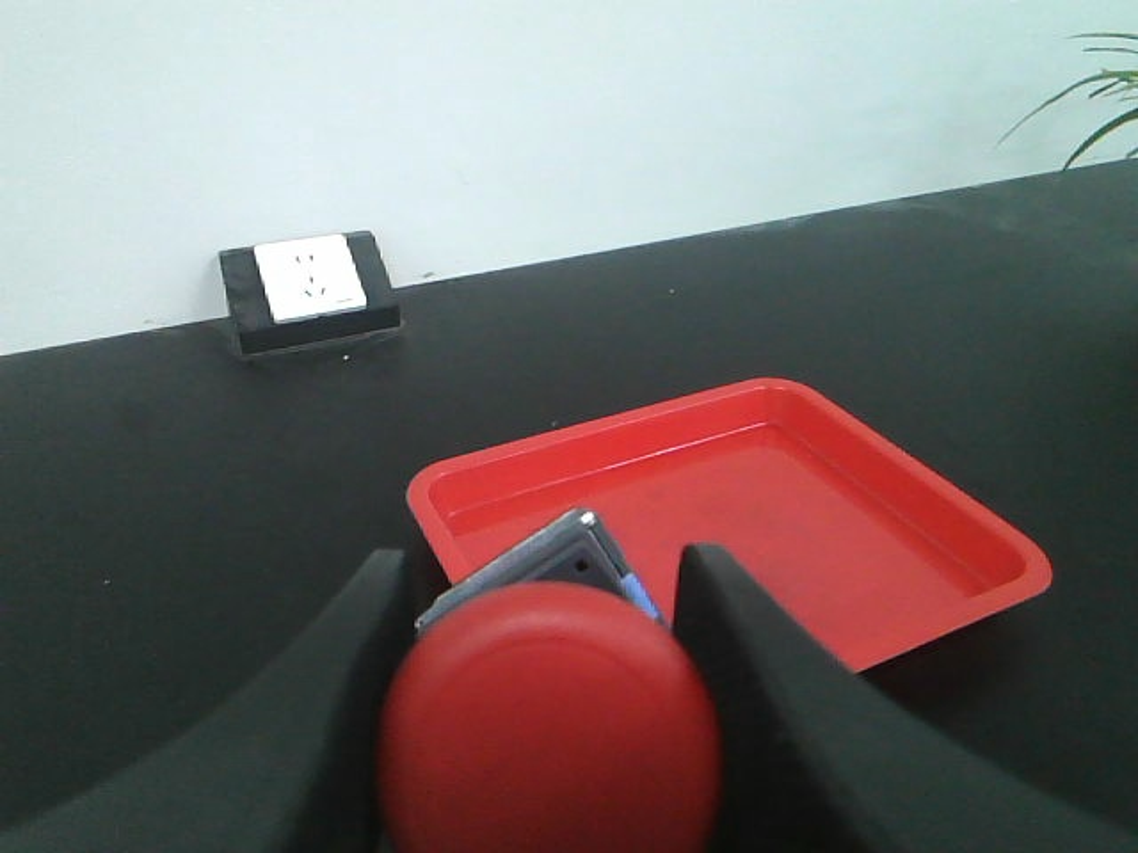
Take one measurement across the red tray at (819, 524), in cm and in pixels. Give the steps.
Physical span ~ 35.7 cm
Edge pixels: (484, 451), (1052, 575)
Span in the image = sqrt((1052 - 484)**2 + (575 - 451)**2) = 581 px
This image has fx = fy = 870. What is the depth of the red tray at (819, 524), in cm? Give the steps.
Distance from the camera = focal length * physical span / span in the image = 870 * 35.7 / 581 = 53.5 cm
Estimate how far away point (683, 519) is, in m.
0.59
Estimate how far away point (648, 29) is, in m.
0.91
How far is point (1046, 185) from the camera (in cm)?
122.9
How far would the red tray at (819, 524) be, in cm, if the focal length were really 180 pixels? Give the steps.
Distance from the camera = focal length * physical span / span in the image = 180 * 35.7 / 581 = 11.1 cm
